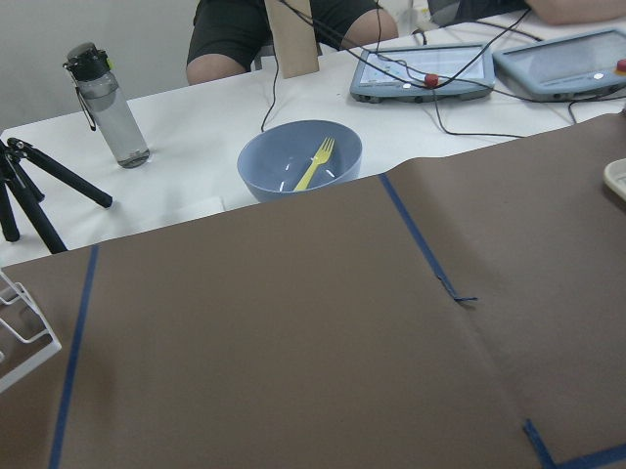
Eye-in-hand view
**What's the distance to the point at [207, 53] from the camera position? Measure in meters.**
1.197

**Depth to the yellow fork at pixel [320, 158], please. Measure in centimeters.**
75.2

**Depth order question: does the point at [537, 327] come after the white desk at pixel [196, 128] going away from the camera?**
Nope.

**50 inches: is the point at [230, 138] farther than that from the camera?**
Nope.

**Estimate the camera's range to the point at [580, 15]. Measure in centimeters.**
104.8

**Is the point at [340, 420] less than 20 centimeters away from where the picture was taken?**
Nope.

